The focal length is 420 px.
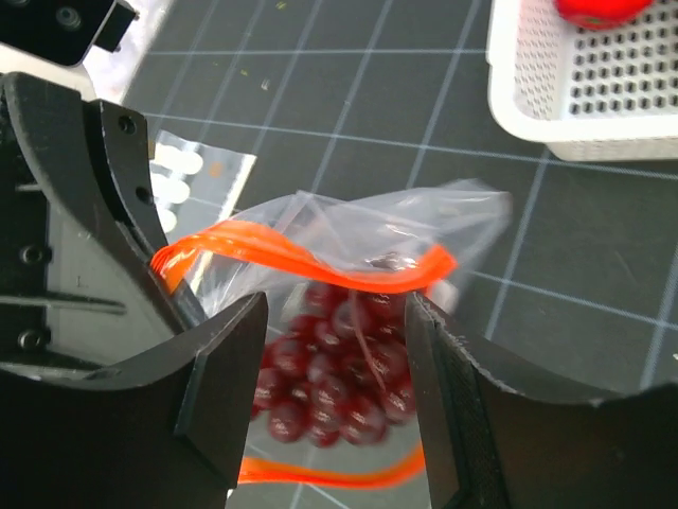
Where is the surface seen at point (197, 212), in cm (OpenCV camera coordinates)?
(-17.7, -5.1, 51.3)

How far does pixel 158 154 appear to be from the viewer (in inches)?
22.20

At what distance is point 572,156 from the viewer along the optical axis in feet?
1.05

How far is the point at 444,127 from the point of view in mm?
396

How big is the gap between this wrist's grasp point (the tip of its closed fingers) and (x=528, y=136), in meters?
0.18

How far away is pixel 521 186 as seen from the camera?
1.142ft

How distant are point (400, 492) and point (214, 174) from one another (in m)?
0.40

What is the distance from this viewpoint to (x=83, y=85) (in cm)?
17.4

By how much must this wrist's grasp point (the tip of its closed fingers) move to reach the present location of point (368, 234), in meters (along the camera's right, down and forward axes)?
(0.029, -0.036, 0.247)

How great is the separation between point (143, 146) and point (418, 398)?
146mm

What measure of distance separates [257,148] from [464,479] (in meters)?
0.47

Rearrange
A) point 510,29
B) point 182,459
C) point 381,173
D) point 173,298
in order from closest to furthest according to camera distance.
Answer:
point 182,459
point 173,298
point 510,29
point 381,173

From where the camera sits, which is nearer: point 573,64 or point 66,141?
point 66,141

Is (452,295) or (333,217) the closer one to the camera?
(452,295)

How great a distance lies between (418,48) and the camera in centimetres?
43.7

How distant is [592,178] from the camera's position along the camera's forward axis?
0.33 meters

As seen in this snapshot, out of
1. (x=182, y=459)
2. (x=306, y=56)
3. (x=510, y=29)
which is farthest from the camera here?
(x=306, y=56)

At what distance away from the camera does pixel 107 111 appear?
161 mm

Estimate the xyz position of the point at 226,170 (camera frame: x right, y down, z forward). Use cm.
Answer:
(-14.2, -10.4, 51.3)

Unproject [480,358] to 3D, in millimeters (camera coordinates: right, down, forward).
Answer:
(29, 22, 86)

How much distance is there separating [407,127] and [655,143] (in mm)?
208

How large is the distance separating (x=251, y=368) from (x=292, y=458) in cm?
28.1

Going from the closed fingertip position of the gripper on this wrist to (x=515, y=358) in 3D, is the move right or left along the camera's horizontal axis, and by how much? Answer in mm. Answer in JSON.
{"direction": "right", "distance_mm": 41}

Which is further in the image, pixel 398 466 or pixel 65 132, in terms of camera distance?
pixel 398 466

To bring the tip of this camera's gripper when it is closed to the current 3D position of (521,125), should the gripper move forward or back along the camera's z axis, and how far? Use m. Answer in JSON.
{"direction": "forward", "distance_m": 0.109}

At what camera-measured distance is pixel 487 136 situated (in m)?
0.37

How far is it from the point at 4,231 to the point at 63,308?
0.107 feet
